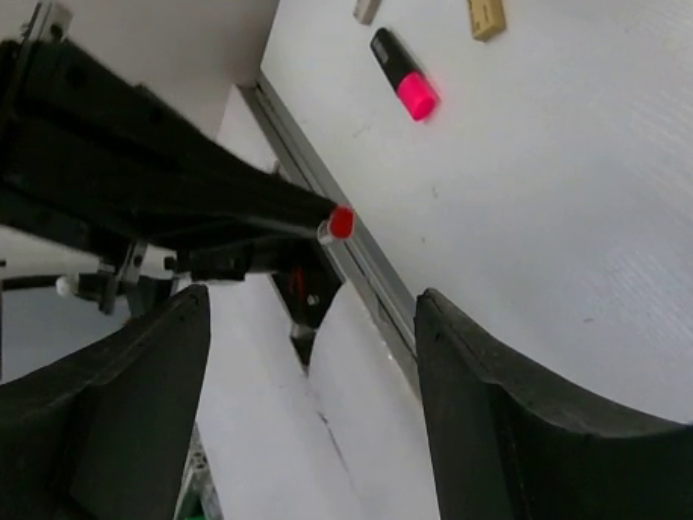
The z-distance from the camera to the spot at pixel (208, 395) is 0.96m.
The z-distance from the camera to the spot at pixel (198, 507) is 0.99m.
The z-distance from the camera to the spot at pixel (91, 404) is 0.08m.
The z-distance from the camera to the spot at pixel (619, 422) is 0.07m.
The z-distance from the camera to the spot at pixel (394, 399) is 0.52m.
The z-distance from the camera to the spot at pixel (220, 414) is 0.91m.
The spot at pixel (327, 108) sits 0.62m from the camera.
